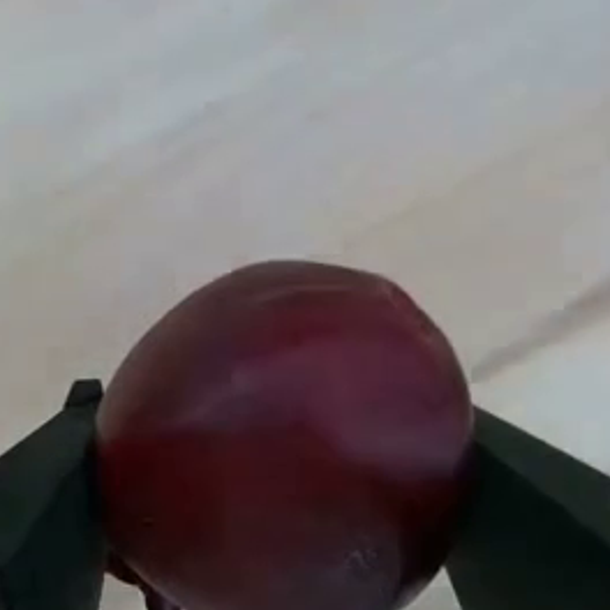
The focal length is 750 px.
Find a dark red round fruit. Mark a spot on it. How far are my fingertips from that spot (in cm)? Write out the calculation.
Where the fingertips would meet: pixel (269, 420), depth ≈ 11.0 cm
Dark red round fruit: pixel (283, 419), depth ≈ 8.0 cm
Forward = object depth − fingertip depth = 8.0 − 11.0 = -3.0 cm
Right of the fingertips ≈ -0.1 cm
Down from the fingertips ≈ -0.5 cm
Straight-line distance = √(forward² + right² + down²) = √((-3.0)² + (-0.1)² + (-0.5)²) = 3.0 cm
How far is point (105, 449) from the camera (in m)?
0.087
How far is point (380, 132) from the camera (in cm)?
19.3
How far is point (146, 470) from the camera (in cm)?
8.3
